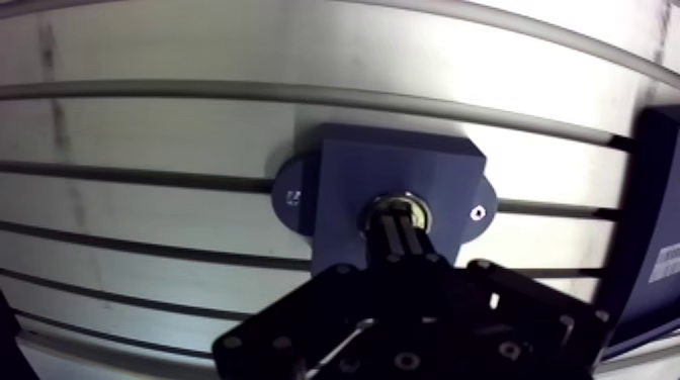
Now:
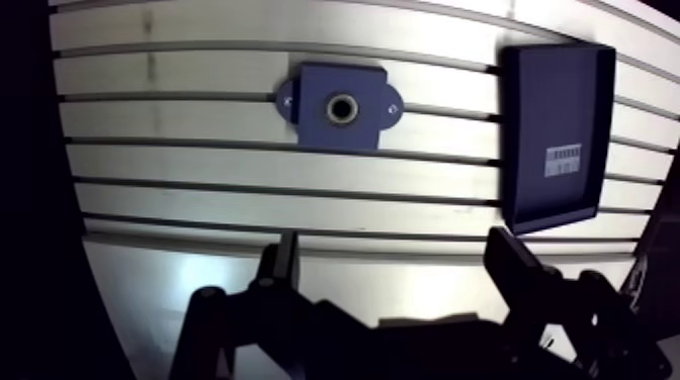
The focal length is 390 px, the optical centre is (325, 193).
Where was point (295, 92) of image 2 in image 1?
[309, 181]
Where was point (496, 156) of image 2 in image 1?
[599, 264]
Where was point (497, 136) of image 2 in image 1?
[607, 239]
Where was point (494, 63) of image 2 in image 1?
[626, 132]
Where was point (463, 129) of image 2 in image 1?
[566, 233]
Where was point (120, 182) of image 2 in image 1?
[48, 282]
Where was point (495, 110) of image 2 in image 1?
[613, 203]
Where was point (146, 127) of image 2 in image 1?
[65, 217]
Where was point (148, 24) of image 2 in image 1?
[48, 51]
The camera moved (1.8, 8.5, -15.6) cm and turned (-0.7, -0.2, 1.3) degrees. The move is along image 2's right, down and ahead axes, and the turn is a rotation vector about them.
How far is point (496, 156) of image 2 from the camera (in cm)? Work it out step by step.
Same point in image 1: (599, 264)
Lens distortion: too large to triangulate
Estimated depth ≈ 38.8 cm
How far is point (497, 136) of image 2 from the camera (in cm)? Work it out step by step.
Same point in image 1: (607, 239)
Lens distortion: too large to triangulate
Estimated depth ≈ 37.8 cm
